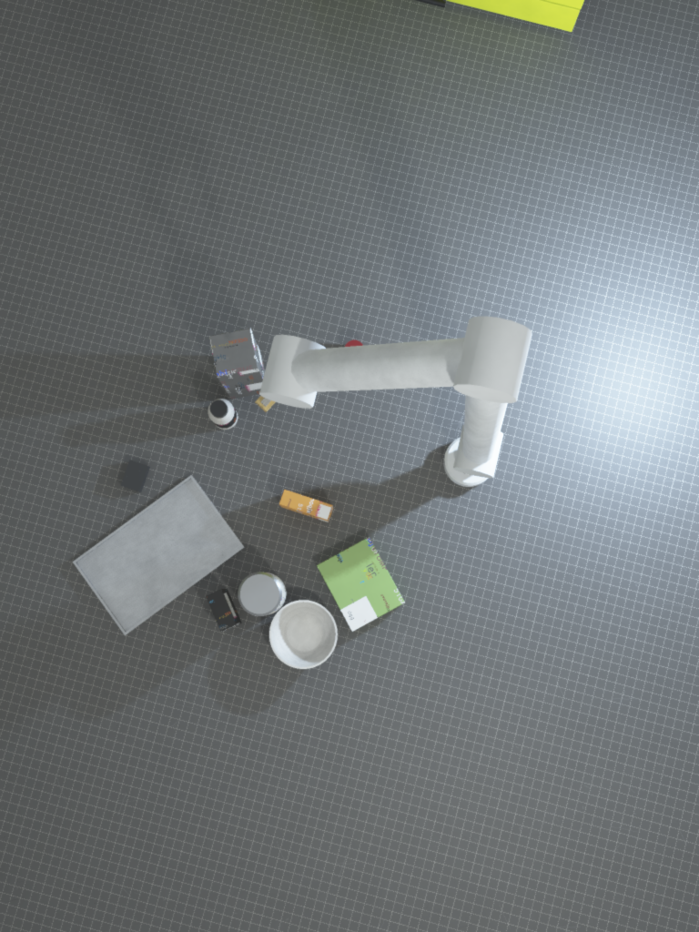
Input: How wide is the bowl at (303, 634), so I know how far to open the claw?
Output: 0.4 feet
Input: Before I pick it up, is the tray at (158, 554) wider than 0.8 feet? Write 1 for yes and 0 for no.
Output: 0
Input: Work out how far the bottle at (222, 413) is from the camera's viewpoint.
Output: 5.9 feet
